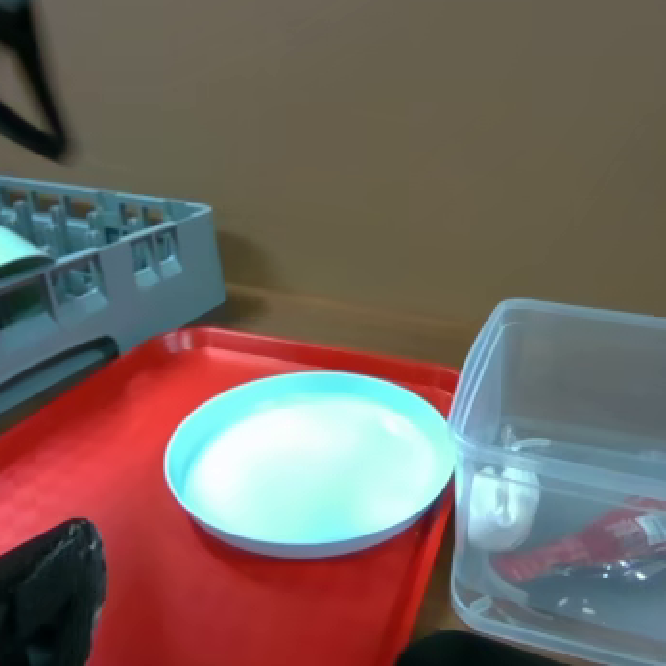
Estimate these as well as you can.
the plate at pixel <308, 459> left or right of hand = left
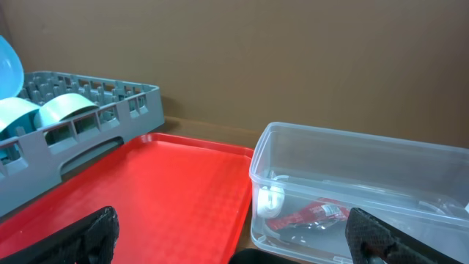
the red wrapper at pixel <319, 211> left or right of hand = right
